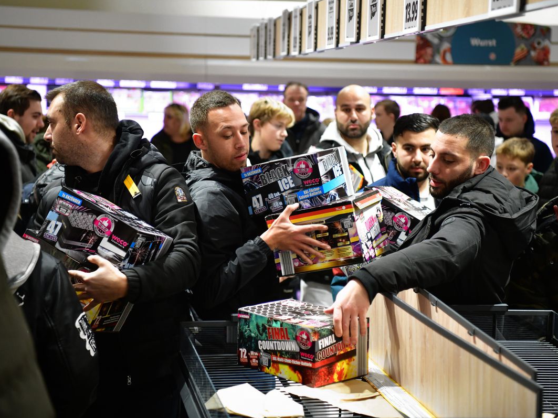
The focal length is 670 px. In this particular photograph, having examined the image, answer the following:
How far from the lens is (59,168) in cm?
332

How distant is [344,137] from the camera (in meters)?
4.68

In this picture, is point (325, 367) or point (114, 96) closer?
point (325, 367)

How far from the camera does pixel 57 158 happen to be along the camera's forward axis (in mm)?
2558

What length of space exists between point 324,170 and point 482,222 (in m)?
0.60

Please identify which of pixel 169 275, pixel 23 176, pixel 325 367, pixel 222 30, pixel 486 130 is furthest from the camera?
pixel 222 30

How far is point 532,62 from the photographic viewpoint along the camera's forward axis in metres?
8.28

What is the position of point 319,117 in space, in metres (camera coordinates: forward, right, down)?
(7.44, 0.45, -1.02)

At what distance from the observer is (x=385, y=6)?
10.1ft

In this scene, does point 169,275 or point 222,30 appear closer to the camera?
point 169,275

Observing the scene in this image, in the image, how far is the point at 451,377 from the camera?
173 cm

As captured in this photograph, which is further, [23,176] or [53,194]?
[23,176]

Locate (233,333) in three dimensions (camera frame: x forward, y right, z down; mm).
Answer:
(2209, -149, 413)

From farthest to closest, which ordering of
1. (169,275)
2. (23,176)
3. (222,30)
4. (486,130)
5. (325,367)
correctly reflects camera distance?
(222,30) > (23,176) > (486,130) > (169,275) > (325,367)

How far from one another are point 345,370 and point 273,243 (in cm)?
63

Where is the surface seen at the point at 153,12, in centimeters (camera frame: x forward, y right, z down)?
(756, -142, -222)

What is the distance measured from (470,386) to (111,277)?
45.7 inches

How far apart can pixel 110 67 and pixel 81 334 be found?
6262mm

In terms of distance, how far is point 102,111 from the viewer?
255 cm

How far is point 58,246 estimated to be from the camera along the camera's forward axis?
2174mm

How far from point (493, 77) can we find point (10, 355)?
823 centimetres

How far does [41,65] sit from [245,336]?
6.25 meters

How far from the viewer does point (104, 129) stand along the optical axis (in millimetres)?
2554
